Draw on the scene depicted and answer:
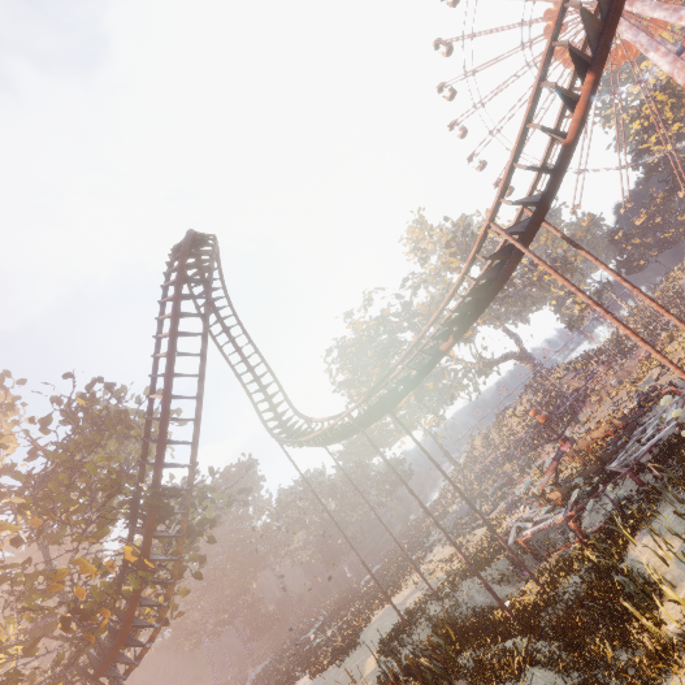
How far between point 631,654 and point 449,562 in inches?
776

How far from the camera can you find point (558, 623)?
13460mm

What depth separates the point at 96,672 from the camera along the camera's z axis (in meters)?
17.1

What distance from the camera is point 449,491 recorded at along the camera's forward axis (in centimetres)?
5909

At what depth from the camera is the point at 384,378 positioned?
1688 centimetres

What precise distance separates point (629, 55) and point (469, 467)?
50789 millimetres

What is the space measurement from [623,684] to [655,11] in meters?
53.0

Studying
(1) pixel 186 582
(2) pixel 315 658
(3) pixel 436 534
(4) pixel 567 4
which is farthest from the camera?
(1) pixel 186 582

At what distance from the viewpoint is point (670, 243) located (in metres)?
59.6

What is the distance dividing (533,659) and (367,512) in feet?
230

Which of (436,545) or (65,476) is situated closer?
(65,476)

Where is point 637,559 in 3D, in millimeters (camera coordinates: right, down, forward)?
(9100, 6650, 13511)

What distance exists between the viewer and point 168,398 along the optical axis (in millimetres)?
16825

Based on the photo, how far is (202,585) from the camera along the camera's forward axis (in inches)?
2898

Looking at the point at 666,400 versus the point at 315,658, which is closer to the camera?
the point at 666,400

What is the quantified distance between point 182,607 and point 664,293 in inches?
3797

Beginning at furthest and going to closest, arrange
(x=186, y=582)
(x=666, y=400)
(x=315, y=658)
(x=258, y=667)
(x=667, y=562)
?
(x=186, y=582)
(x=258, y=667)
(x=315, y=658)
(x=666, y=400)
(x=667, y=562)

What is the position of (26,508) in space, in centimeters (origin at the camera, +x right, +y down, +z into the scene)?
(-1166, 608, 1550)

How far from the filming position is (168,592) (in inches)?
687

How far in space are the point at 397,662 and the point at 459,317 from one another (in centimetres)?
1287

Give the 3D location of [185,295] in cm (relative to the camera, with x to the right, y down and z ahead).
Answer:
(-698, -212, 1816)

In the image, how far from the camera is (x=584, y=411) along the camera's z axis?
42.2 m

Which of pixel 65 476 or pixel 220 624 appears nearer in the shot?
pixel 65 476
